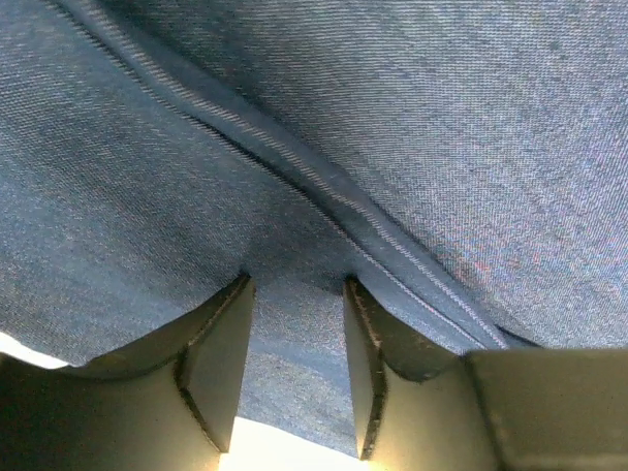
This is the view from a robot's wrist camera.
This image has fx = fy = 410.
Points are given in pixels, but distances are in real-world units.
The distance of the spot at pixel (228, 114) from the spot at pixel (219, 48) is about 1.4 cm.
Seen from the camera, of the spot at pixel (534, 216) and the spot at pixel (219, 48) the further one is the spot at pixel (534, 216).
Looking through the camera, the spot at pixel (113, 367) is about 6.8 cm away.
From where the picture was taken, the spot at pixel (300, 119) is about 10.0 cm away.
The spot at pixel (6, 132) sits 10.1 cm from the camera.
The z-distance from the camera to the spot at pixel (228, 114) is 9.5 cm.
